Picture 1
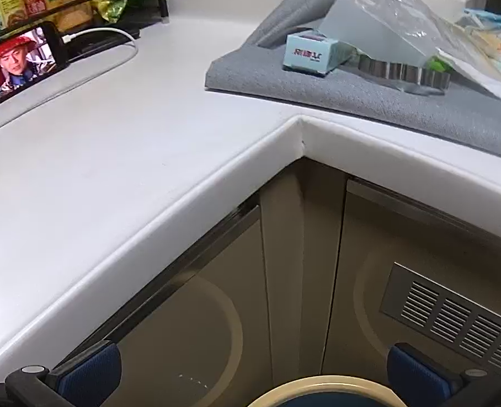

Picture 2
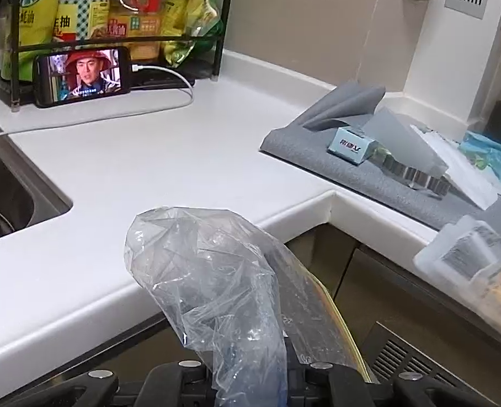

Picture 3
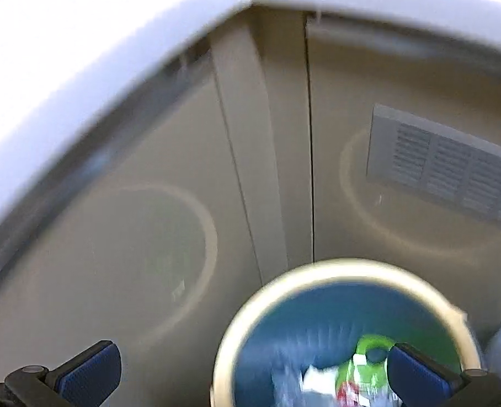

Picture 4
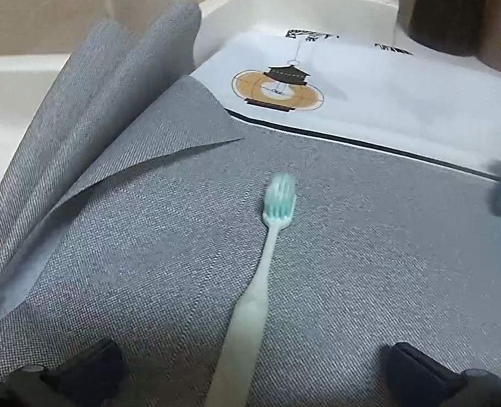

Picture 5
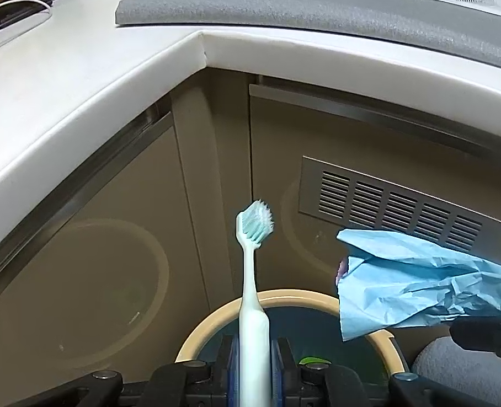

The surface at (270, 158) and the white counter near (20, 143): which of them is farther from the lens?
My answer is the surface at (270, 158).
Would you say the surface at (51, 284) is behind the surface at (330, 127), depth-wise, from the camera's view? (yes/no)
no
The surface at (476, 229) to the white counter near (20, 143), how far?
~16.3 inches
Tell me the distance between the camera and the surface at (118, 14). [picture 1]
Around 23.3 inches.
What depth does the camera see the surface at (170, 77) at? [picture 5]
It's 13.8 inches away.
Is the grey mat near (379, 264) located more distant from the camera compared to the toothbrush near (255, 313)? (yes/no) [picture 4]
yes
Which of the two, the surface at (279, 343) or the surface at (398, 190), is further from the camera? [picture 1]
The surface at (279, 343) is the more distant one.
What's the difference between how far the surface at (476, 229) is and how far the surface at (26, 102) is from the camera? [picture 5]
Just about 3.4 inches.
